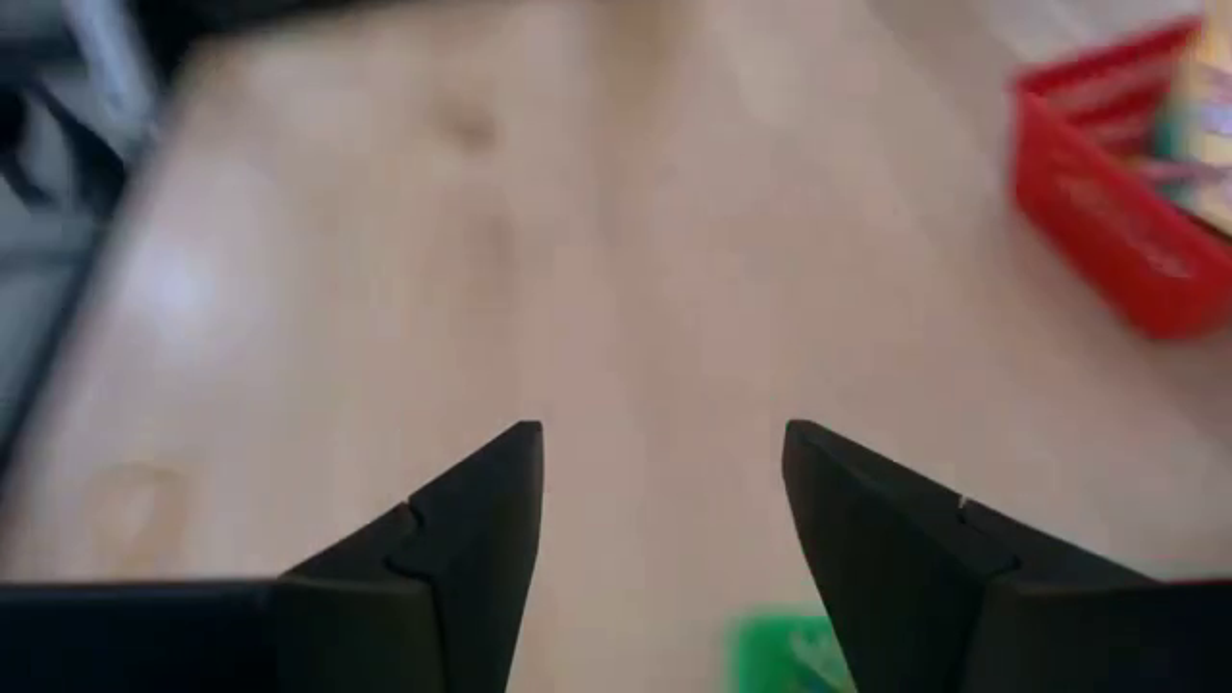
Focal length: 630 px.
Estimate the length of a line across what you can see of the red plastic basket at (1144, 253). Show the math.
Actual span ~ 10.9 cm
Edge pixels: (1098, 50), (1138, 326)
Span in the image = sqrt((1138 - 1098)**2 + (326 - 50)**2) = 279 px
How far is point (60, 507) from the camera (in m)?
0.260
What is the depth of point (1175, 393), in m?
0.218
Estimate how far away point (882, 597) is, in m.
0.076
